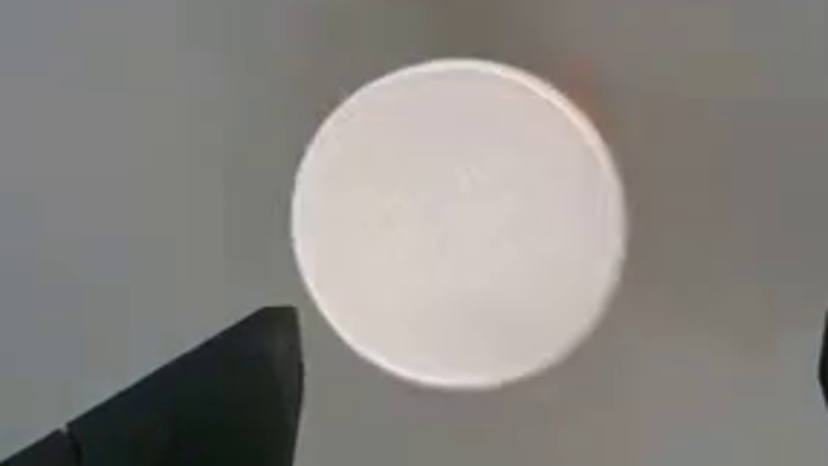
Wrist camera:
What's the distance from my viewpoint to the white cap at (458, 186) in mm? 124 millimeters
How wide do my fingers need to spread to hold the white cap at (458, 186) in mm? 45 millimeters
